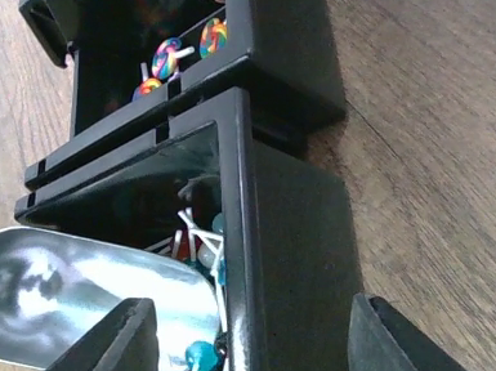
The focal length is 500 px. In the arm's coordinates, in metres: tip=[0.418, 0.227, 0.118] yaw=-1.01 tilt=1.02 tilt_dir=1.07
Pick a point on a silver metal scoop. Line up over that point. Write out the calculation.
Silver metal scoop: pixel (31, 287)
Where the gripper would land: (443, 342)
Error right in the image ≈ -0.169 m
Error up in the image ≈ 0.025 m
Image right, in the arm's axes = (cos(yaw), sin(yaw)) = (cos(-1.01), sin(-1.01)) = (0.532, -0.847)
Image up, in the arm's axes = (-sin(yaw), cos(yaw)) = (0.847, 0.532)
Move = error right × image right + error up × image up = -0.169 × (0.532, -0.847) + 0.025 × (0.847, 0.532) = (-0.069, 0.156) m
Target = tip + move = (0.418, 0.227) + (-0.069, 0.156) = (0.349, 0.383) m
Length of the move = √((-0.069)² + 0.156²) = 0.171 m
Already lined up (within 0.02 m)? 0.171 ≥ 0.02, so no
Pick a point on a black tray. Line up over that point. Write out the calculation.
Black tray: pixel (294, 280)
Where the gripper would land: (443, 342)
Error right in the image ≈ -0.024 m
Error up in the image ≈ 0.016 m
Image right, in the arm's axes = (cos(yaw), sin(yaw)) = (cos(-1.01), sin(-1.01)) = (0.532, -0.847)
Image up, in the arm's axes = (-sin(yaw), cos(yaw)) = (0.847, 0.532)
Move = error right × image right + error up × image up = -0.024 × (0.532, -0.847) + 0.016 × (0.847, 0.532) = (0.001, 0.029) m
Target = tip + move = (0.418, 0.227) + (0.001, 0.029) = (0.419, 0.256) m
Length of the move = √(0.001² + 0.029²) = 0.029 m
Already lined up (within 0.02 m)? 0.029 ≥ 0.02, so no
